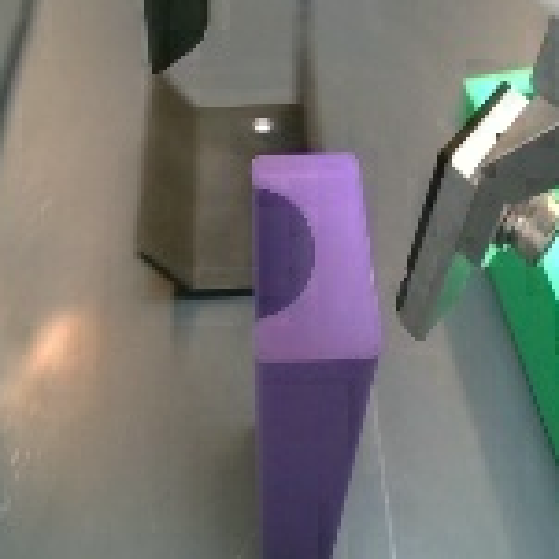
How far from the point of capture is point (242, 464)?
0.30 meters

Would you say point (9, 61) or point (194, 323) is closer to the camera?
point (194, 323)

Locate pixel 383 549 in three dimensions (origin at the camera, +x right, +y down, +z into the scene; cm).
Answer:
(5.0, 9.9, 28.6)

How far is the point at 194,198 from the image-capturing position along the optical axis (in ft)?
1.23

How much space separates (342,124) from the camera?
0.42m

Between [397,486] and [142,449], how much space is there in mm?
134

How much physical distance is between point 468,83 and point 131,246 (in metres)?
0.23

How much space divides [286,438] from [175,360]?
5.94 inches

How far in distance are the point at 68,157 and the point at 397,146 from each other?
230 millimetres

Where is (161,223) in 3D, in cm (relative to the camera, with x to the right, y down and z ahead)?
(-7.0, -2.5, 33.9)

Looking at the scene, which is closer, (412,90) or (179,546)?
(179,546)

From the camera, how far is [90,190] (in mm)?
385

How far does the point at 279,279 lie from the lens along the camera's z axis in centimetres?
21.3

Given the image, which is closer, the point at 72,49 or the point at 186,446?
the point at 186,446

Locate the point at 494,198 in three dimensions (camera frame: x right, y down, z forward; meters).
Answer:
(0.039, -0.011, 0.107)

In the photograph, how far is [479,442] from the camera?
31.2 cm

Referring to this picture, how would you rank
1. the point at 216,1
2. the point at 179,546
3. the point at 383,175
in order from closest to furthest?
the point at 179,546
the point at 383,175
the point at 216,1

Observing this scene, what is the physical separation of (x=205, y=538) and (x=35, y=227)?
0.631ft

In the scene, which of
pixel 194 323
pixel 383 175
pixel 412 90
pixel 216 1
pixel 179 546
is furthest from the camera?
pixel 216 1

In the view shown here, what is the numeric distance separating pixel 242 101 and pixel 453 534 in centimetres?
26.1

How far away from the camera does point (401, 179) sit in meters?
0.40

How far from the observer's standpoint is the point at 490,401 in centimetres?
32.3

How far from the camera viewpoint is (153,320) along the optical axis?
341 mm
